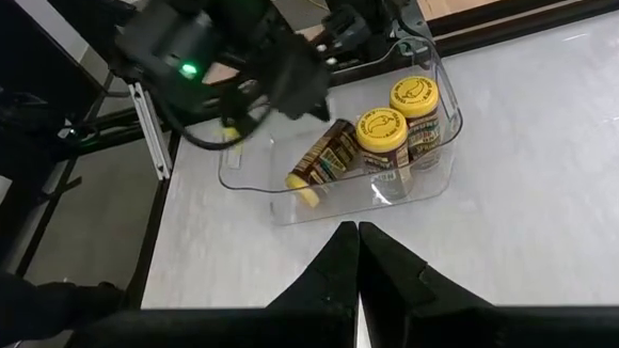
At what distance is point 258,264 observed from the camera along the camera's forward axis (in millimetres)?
420

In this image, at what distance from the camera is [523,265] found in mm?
323

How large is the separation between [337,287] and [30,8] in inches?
113.69

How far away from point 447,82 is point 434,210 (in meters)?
0.20

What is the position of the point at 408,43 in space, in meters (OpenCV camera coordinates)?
(0.149, -0.197, 0.516)

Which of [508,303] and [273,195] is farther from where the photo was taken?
[273,195]

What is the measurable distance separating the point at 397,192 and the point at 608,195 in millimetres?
212

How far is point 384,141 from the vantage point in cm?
33.4

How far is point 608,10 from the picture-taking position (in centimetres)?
45.9

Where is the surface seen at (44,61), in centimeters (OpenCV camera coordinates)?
(-159.3, -67.7, 215.3)

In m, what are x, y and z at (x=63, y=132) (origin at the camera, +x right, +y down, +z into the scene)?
(-0.458, -0.077, 0.665)

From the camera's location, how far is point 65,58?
2.31 metres

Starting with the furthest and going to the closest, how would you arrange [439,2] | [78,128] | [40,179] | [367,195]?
[40,179]
[78,128]
[439,2]
[367,195]

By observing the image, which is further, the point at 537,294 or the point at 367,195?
the point at 367,195

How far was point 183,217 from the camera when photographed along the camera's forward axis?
50.3 cm

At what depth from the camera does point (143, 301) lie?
1.461 ft

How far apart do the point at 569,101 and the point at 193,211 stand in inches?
20.12

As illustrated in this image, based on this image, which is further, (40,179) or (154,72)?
(40,179)

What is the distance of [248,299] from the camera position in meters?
0.40

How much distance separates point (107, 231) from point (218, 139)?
1.45m

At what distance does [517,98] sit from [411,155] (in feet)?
0.60

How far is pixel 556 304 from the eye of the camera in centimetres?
29.7

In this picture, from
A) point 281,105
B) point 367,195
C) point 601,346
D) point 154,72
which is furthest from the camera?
point 367,195
